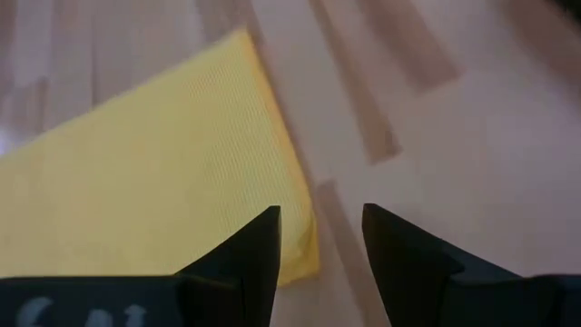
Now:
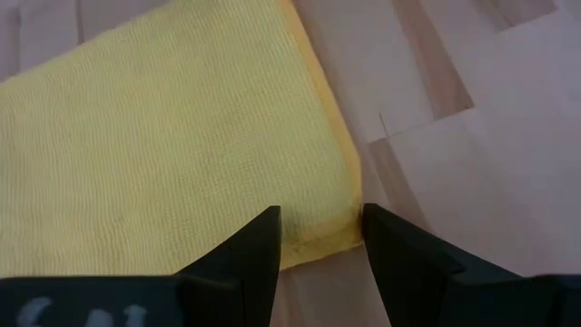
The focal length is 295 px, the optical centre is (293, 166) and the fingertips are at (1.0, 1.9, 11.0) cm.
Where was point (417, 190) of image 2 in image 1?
[355, 225]
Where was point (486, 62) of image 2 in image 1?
[412, 117]
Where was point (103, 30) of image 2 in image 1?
[113, 96]
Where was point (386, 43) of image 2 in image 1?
[333, 103]
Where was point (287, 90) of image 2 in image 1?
[255, 138]
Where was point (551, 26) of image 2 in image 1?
[458, 89]
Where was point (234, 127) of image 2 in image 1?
[215, 172]
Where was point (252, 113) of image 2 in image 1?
[229, 159]
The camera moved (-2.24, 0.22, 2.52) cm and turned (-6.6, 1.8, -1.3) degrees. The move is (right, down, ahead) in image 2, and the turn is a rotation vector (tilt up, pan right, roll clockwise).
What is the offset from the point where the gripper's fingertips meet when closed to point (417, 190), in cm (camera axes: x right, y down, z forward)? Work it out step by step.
In image 1: (355, 225)
Lens distortion: small
Without the rotation = (355, 225) rotated by (6.6, -1.8, 1.3) degrees = (344, 191)
Parallax in x = 344 - 417 = -73 px
Pixels from centre = 344 - 293 = 51 px
Depth = (focal length · move right - pixels from centre · move ahead) / parallax = (295 · (-2.24) - 51 · 2.52) / (-73) = (-660.8 - 128.52) / (-73) = -789.32 / (-73) = 10.8 cm
Right of the camera = (x - centre x) · depth / focal length = (417 - 293) · 10.8 / 295 = 4.5 cm
Down from the camera = (y - centre y) · depth / focal length = (190 - 166) · 10.8 / 295 = 0.9 cm
Offset = (right, down, depth) - fingertips = (4.5, 0.9, 10.8) - (1.0, 1.9, 11.0) = (3.5, -1.0, -0.2) cm
If I closed now, would that point be between the fingertips? maybe
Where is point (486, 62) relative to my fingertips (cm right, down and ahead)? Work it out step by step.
In image 1: (412, 117)
Lens distortion: small
Without the rotation = (412, 117) rotated by (6.6, -1.8, 1.3) degrees = (406, 85)
Parallax in x = 406 - 486 = -80 px
Pixels from centre = 406 - 293 = 113 px
Depth = (focal length · move right - pixels from centre · move ahead) / parallax = (295 · (-2.24) - 113 · 2.52) / (-80) = (-660.8 - 284.76) / (-80) = -945.56 / (-80) = 11.8 cm
Right of the camera = (x - centre x) · depth / focal length = (486 - 293) · 11.8 / 295 = 7.7 cm
Down from the camera = (y - centre y) · depth / focal length = (62 - 166) · 11.8 / 295 = -4.2 cm
Offset = (right, down, depth) - fingertips = (7.7, -4.2, 11.8) - (1.0, 1.9, 11.0) = (6.7, -6.1, 0.8) cm
If I closed now, would that point be between the fingertips? no
